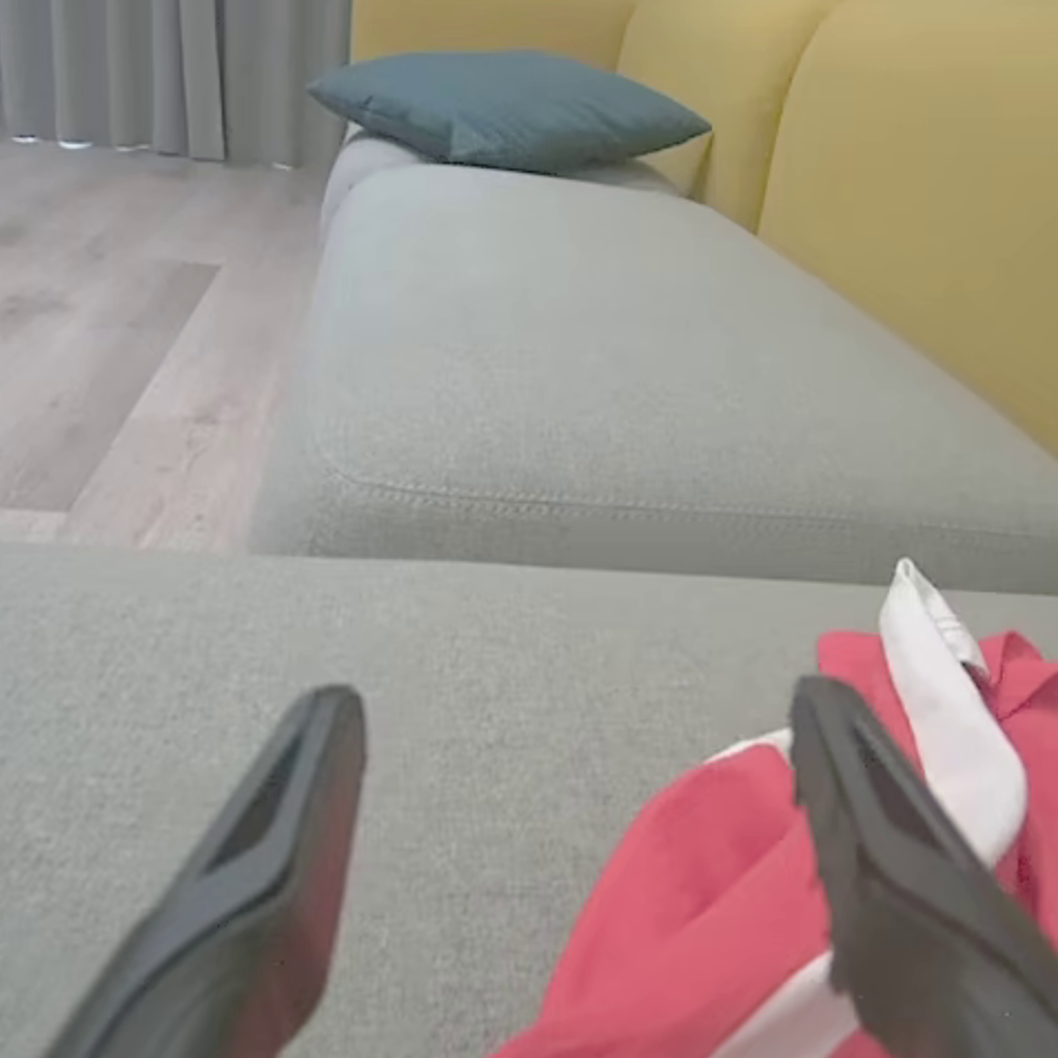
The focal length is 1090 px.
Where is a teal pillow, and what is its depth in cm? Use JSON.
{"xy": [515, 112], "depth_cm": 157.9}
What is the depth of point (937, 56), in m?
1.114
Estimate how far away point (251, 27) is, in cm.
326.2
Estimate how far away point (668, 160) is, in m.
1.896
